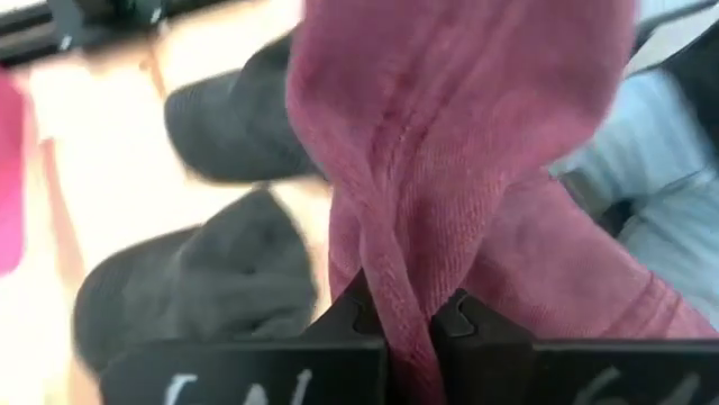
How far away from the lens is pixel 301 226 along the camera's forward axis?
0.37 metres

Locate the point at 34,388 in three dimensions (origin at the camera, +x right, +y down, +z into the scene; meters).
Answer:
(-0.290, 0.161, 0.319)

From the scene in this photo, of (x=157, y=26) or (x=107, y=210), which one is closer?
(x=107, y=210)

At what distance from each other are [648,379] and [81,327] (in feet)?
1.25

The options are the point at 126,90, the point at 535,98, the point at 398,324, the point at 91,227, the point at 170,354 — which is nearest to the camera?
the point at 170,354

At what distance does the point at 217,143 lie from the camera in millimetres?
369

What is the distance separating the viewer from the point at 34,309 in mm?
343

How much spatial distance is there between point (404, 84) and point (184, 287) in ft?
0.85

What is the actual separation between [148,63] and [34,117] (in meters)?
0.14

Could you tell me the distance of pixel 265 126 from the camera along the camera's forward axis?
36.0 cm

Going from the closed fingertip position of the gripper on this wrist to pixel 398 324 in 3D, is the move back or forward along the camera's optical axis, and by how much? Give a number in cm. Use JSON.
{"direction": "back", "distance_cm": 4.0}

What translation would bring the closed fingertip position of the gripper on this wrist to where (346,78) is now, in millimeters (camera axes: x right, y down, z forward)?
(-15, -57, -1)

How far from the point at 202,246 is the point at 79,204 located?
0.599 feet

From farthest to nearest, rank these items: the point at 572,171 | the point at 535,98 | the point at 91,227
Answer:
1. the point at 572,171
2. the point at 91,227
3. the point at 535,98

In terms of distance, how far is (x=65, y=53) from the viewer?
449 mm

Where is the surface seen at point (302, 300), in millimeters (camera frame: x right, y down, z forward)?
(-52, 83, 318)

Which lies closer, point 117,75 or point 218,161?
point 218,161

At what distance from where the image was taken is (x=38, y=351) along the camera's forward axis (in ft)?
1.08

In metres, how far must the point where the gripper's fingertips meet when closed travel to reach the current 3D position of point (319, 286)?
0.25

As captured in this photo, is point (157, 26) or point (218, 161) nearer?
point (218, 161)

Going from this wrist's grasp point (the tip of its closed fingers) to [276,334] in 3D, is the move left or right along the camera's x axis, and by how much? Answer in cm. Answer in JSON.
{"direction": "left", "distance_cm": 8.1}

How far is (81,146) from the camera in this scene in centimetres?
40.5

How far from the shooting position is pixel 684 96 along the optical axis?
1.983ft

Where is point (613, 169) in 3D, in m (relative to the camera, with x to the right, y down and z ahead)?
(0.436, -0.063, 0.625)

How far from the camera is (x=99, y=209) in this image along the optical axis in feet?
1.24

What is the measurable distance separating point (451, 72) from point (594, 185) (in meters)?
0.67

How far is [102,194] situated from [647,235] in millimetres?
788
